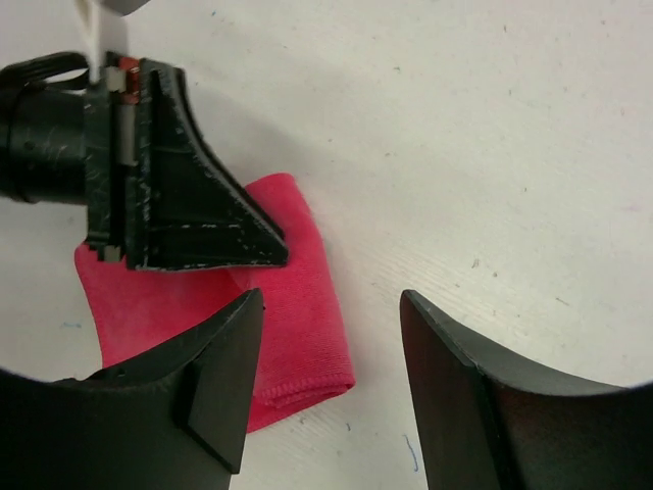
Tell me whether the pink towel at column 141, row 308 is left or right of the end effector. Left, that's it.
